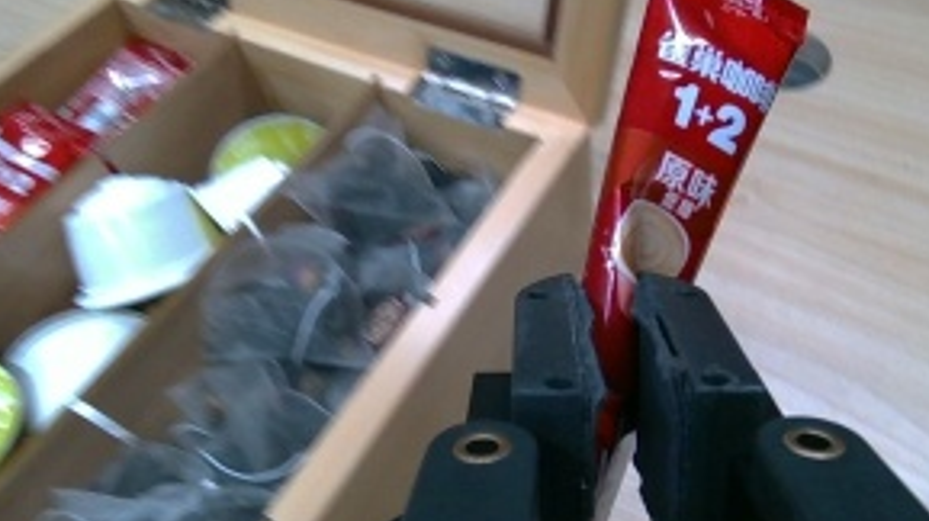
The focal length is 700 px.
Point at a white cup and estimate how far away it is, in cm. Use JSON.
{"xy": [139, 229], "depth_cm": 22.2}
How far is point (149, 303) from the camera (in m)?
0.227
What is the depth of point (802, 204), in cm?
29.7
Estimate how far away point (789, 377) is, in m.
0.254
